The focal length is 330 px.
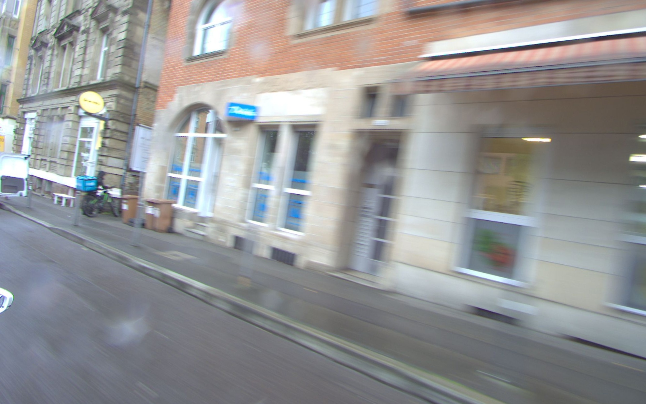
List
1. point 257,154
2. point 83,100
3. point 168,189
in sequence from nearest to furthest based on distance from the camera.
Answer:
1. point 257,154
2. point 168,189
3. point 83,100

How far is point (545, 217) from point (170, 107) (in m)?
10.6

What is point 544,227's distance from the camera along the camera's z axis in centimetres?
455

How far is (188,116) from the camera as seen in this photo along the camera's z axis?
412 inches

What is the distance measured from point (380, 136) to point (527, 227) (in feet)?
9.70

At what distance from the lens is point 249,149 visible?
826cm

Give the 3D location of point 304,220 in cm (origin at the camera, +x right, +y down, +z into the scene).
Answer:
(-42, 20, 700)

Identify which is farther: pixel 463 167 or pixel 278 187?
pixel 278 187

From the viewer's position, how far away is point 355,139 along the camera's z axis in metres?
6.58

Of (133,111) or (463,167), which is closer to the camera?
(463,167)

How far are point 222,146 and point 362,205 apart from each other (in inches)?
196

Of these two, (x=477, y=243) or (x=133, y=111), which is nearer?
(x=477, y=243)

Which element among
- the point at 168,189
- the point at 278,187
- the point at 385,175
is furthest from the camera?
the point at 168,189

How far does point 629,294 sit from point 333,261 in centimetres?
436

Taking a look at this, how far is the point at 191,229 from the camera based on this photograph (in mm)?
9521

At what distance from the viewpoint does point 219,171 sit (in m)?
10.0

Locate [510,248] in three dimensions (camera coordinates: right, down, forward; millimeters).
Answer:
(2789, 533, 4965)

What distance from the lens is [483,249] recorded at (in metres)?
5.16

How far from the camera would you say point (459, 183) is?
5.23 metres

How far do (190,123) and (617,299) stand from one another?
11265 millimetres

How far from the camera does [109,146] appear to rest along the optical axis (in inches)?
510

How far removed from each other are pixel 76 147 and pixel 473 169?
17.6 m

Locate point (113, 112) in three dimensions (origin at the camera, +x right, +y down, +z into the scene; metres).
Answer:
(-8.15, -3.64, 12.83)
